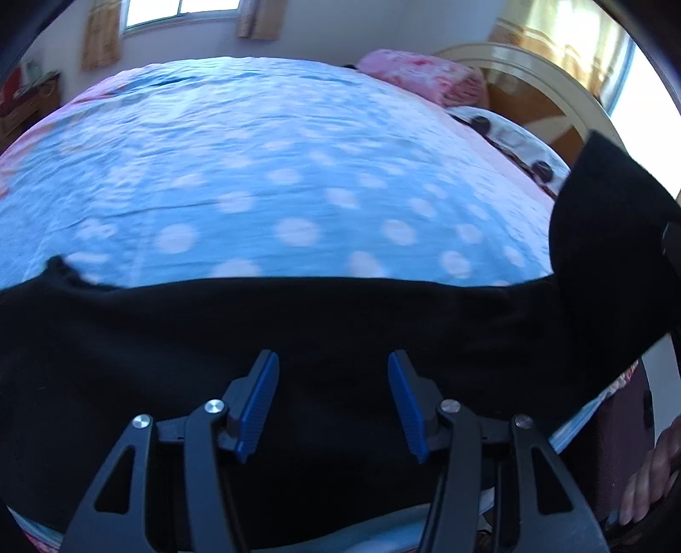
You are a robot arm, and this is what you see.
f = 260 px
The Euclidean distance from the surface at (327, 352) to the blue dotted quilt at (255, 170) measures 18.0 centimeters.
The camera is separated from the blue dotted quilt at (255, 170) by 21.5 centimeters.
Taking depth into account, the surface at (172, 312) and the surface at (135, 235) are 8.7 centimeters apart.
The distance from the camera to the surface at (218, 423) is 6.6 centimeters.
